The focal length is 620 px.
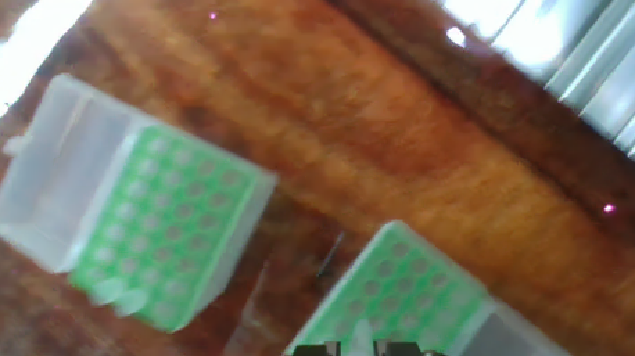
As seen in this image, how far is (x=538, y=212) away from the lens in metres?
0.554

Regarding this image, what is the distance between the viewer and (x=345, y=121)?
571 mm

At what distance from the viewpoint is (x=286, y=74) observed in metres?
0.576

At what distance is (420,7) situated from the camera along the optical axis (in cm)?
56.5

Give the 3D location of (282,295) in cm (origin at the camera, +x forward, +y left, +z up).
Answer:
(57.5, 3.2, -10.8)

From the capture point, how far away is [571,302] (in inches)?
21.67

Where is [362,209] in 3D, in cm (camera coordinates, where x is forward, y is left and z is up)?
(56.9, -4.1, -2.9)

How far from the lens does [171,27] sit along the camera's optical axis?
0.586m

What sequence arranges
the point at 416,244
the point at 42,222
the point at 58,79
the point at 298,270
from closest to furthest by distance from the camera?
the point at 416,244 < the point at 58,79 < the point at 42,222 < the point at 298,270

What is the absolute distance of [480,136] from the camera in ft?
1.834

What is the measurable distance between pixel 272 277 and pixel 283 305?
0.089ft

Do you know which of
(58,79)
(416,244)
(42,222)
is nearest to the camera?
(416,244)

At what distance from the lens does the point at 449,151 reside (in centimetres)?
56.2

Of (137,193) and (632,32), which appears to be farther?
(632,32)

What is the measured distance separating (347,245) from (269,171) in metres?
0.099

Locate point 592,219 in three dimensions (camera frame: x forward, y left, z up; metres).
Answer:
(0.550, -0.248, -0.038)

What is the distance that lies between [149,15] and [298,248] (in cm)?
25.2

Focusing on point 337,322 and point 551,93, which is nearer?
point 337,322

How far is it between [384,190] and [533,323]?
7.08 inches

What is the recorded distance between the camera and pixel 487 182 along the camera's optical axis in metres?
0.558

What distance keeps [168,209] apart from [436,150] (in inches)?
9.66

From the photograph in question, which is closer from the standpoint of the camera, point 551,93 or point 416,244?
point 416,244

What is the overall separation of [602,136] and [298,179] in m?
0.278
